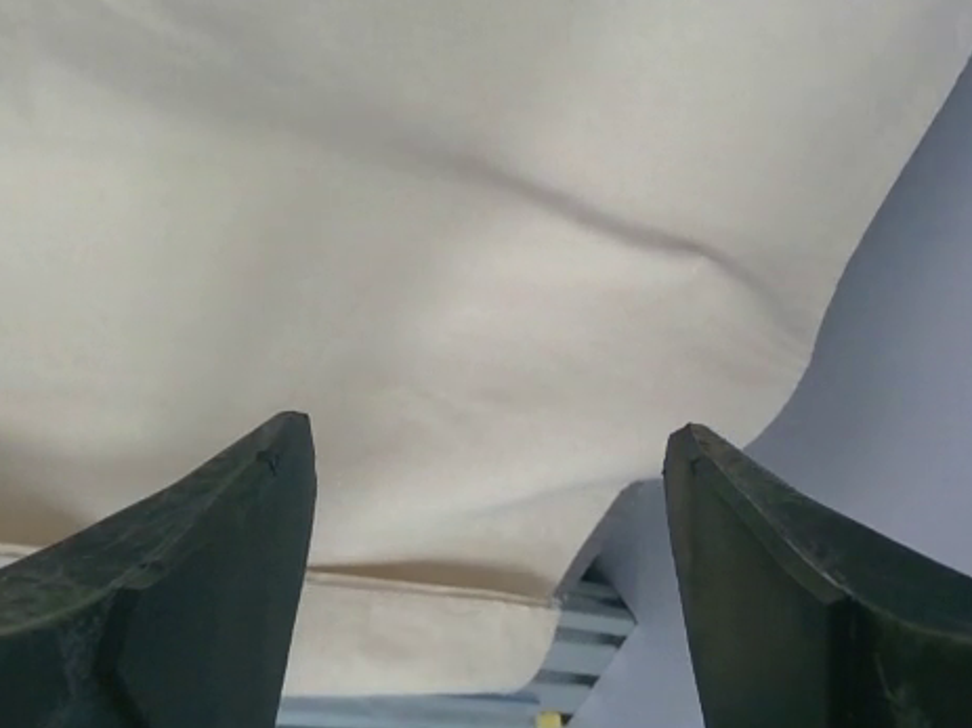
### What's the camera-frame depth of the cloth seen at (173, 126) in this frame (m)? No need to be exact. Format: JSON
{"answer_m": 0.28}

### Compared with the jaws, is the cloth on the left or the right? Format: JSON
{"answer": "left"}

